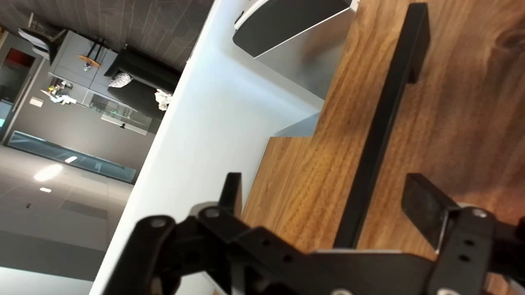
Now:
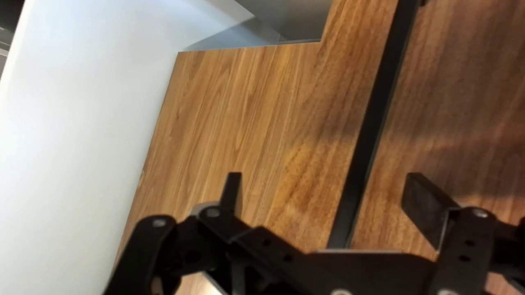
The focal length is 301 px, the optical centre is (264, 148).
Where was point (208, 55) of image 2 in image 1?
[294, 140]
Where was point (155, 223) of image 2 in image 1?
on the gripper
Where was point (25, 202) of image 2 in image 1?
hidden
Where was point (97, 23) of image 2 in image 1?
[213, 118]
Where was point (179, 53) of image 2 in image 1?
[270, 137]
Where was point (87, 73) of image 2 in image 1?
[203, 154]
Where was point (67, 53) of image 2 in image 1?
[191, 140]
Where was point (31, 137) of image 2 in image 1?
[160, 201]
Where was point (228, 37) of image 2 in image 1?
[311, 123]
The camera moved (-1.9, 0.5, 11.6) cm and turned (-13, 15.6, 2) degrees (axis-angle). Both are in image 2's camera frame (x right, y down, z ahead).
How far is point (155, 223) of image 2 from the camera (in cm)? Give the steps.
Same point in image 1: it moves with the camera, so can't triangulate
Depth by eye ≈ 10.5 cm
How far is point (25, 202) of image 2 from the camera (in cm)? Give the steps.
Same point in image 1: hidden, so can't triangulate
Depth by eye ≈ 66.4 cm
